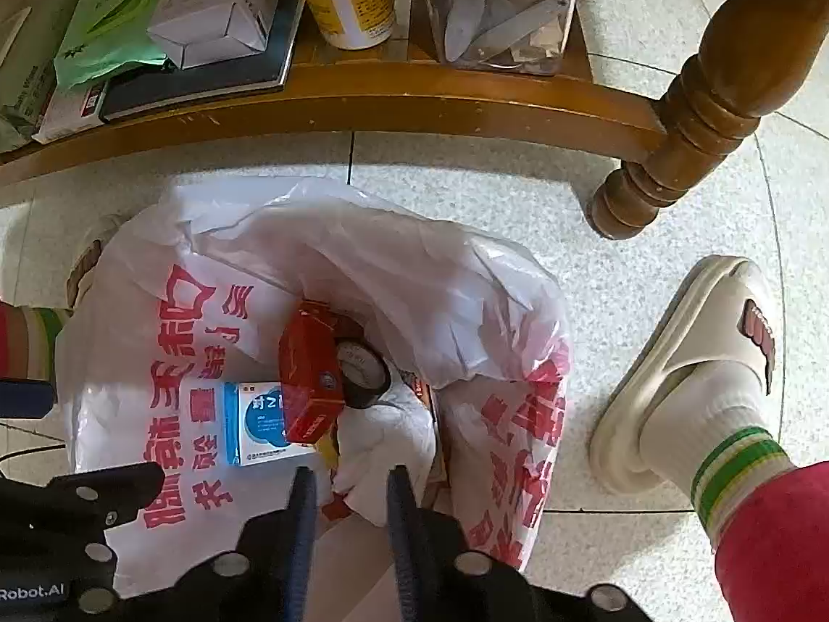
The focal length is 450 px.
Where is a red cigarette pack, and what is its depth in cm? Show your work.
Location: (306, 370)
Edges: (279, 374), (339, 370)
Size in pixels = sqrt((339 - 279)^2 + (374 - 370)^2) = 60 px
Real size ≈ 4.3 cm
Distance from the camera = focal length * real size / size in pixels = 450 * 4.3 / 60 = 32.2 cm
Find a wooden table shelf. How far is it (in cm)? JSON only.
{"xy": [354, 94], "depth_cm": 22.9}
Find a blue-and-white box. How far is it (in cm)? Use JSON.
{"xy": [260, 421], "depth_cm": 31.9}
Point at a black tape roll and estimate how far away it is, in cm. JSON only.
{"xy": [365, 370], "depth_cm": 33.3}
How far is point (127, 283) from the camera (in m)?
0.207
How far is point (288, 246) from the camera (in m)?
0.199
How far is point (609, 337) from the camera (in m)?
0.359
